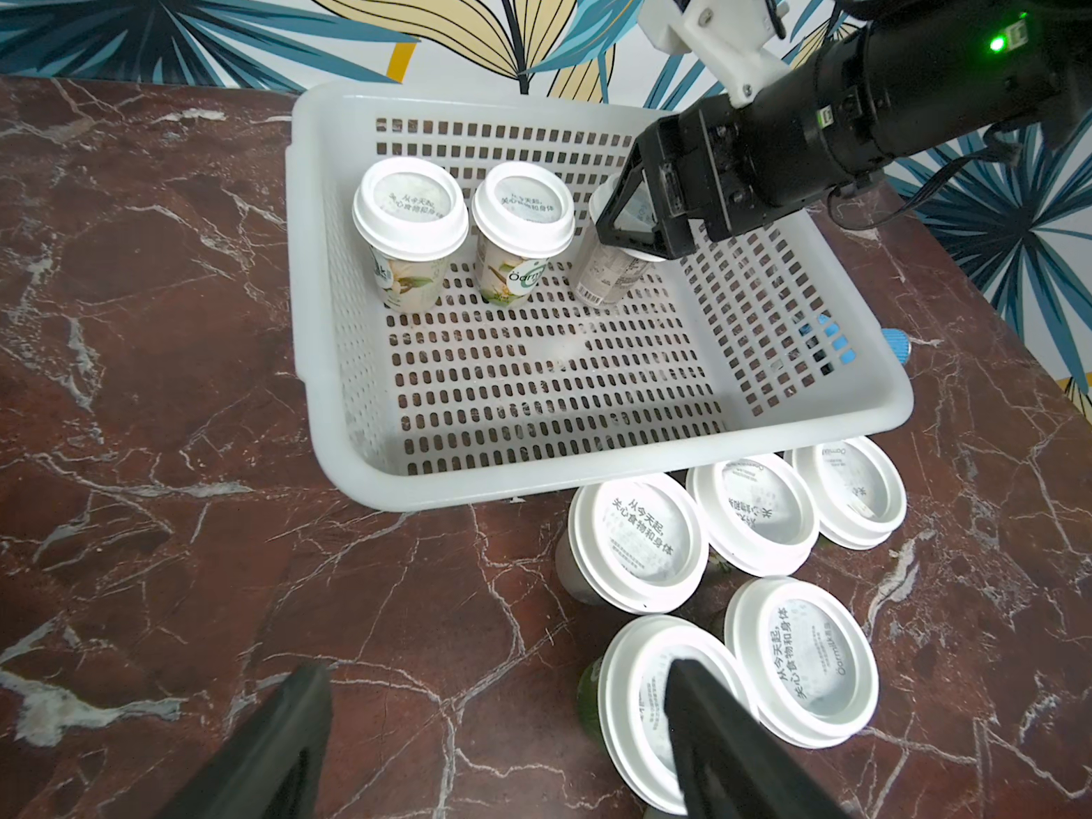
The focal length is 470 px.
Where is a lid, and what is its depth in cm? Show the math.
Position in the image: (411, 217)
Edges: (352, 209), (466, 209)
Size in pixels = 466 - 352 = 114 px
Real size ≈ 7.0 cm
Depth = focal length × real size / size in pixels = 470 × 7.0 / 114 = 28.9 cm
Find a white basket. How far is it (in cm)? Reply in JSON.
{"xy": [467, 403], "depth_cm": 32.8}
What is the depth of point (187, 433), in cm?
28.4
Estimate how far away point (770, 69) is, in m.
0.24
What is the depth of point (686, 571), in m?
0.23
